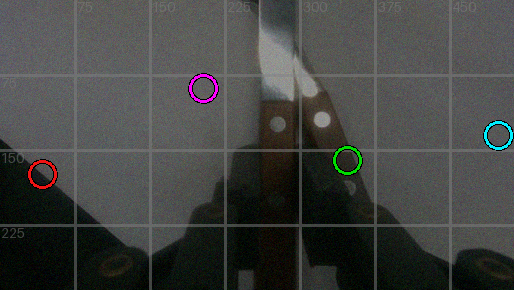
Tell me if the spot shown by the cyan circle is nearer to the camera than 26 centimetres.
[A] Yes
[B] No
A
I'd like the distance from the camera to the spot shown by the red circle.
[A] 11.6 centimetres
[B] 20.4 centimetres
A
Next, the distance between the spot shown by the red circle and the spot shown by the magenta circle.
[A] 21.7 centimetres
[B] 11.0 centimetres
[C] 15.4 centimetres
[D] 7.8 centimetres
D
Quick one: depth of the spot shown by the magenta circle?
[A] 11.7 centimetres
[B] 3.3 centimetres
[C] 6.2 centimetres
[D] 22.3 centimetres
A
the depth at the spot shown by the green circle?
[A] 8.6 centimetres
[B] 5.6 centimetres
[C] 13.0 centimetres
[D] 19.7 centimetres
A
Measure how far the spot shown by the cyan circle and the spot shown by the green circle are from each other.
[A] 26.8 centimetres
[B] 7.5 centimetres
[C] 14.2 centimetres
B
